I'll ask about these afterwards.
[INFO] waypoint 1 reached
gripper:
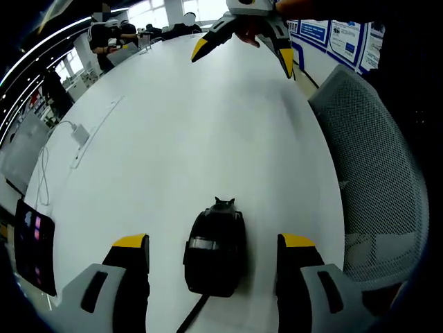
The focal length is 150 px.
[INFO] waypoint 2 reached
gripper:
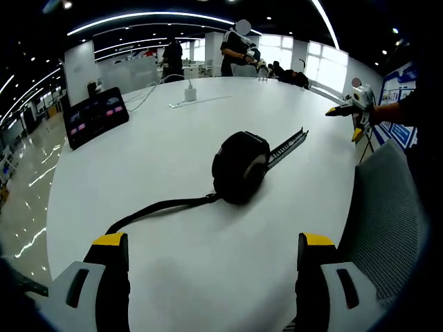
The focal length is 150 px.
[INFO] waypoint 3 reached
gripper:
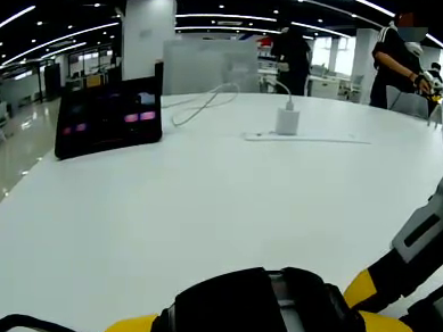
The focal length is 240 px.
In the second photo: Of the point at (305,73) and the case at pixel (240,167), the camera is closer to the case at pixel (240,167).
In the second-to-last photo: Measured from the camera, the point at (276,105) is 61.0 centimeters away.
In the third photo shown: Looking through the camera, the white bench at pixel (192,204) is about 27.2 centimeters away.
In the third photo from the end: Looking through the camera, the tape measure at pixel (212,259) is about 8.6 centimeters away.
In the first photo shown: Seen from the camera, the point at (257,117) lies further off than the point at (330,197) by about 9.2 centimeters.
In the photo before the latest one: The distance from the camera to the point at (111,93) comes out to 35.5 centimeters.
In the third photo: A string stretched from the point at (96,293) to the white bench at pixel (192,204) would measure 14.5 centimeters.
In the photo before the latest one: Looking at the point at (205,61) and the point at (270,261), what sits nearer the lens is the point at (270,261).
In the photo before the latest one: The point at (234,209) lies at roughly 19.8 centimeters from the camera.
